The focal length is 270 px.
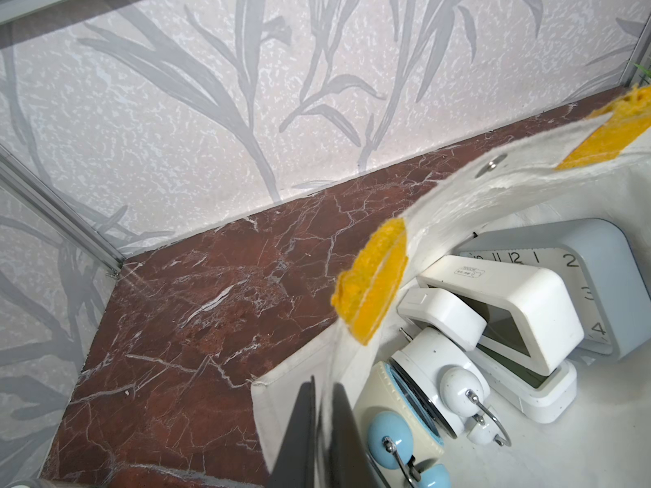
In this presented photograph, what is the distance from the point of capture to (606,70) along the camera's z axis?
0.59 metres

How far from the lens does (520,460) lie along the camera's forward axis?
0.756ft

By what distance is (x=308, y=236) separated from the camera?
0.51 meters

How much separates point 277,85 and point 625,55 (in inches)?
28.82

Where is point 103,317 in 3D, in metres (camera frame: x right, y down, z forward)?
(-0.403, 0.125, 0.498)

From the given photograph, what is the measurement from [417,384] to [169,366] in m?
0.35

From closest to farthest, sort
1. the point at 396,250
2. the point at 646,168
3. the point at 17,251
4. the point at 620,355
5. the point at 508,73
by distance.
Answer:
the point at 396,250 → the point at 646,168 → the point at 620,355 → the point at 17,251 → the point at 508,73

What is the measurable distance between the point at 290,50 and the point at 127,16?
0.23 m

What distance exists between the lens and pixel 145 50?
41.0cm

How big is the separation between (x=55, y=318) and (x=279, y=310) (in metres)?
0.41

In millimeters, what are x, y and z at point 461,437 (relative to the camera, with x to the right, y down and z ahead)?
(122, 163, 250)

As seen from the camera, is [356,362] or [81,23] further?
[81,23]

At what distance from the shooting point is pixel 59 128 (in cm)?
44.7

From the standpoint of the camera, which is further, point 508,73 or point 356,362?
point 508,73

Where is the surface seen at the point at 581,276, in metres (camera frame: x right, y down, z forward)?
(0.189, 0.022, 0.204)

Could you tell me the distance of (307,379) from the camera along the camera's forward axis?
0.34 metres

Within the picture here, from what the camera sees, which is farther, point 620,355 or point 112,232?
point 112,232

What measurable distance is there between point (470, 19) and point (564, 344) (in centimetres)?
52.1

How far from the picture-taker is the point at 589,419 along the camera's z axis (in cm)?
22.8

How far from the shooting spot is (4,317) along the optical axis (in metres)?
0.41

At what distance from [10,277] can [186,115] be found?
14.50 inches

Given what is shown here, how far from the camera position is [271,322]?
0.41 m

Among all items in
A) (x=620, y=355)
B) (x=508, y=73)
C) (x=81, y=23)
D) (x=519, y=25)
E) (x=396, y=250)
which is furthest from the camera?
(x=508, y=73)
